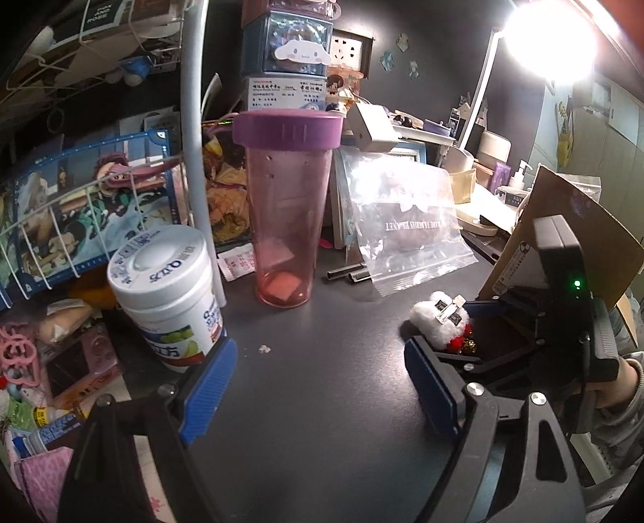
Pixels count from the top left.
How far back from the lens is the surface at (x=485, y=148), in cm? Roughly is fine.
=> It's roughly 48 cm from the lens.
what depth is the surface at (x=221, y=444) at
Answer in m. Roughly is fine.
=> Looks like 0.13 m.
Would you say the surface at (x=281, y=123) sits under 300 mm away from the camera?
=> Yes
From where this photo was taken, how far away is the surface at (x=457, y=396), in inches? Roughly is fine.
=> The camera is 3 in from the surface at (x=457, y=396).
